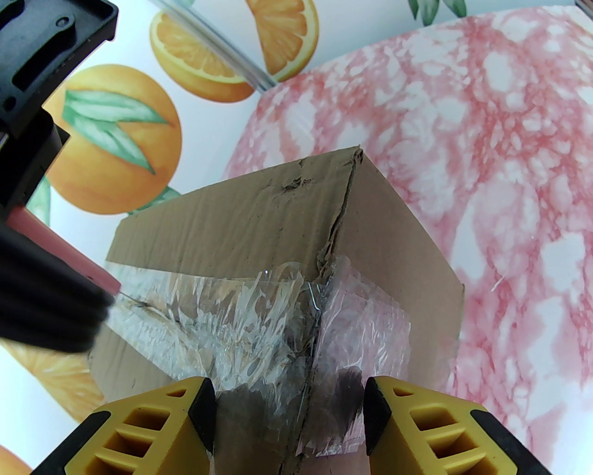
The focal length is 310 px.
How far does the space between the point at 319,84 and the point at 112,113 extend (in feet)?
1.175

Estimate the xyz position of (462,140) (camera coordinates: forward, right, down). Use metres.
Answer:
(0.259, 0.170, -0.096)

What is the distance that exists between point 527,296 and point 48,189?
0.566m

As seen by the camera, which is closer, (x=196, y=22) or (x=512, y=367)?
(x=512, y=367)

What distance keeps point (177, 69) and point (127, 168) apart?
229mm

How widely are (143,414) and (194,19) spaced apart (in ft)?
2.258

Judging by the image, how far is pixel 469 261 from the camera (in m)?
0.210

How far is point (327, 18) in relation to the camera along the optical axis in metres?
0.471

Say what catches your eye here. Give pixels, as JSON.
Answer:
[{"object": "small sealed box", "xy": [259, 241]}]

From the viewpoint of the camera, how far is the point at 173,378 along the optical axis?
106mm

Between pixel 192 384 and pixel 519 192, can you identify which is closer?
pixel 192 384

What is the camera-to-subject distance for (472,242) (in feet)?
0.704

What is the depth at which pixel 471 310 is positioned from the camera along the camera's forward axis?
0.631 feet

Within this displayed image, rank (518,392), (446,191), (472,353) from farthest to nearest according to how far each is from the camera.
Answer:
(446,191)
(472,353)
(518,392)

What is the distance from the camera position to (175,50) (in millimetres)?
506

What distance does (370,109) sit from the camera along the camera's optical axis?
37.2 centimetres

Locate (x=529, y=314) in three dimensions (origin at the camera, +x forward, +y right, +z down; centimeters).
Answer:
(15.9, 16.6, 5.2)

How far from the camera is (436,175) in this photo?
10.40 inches
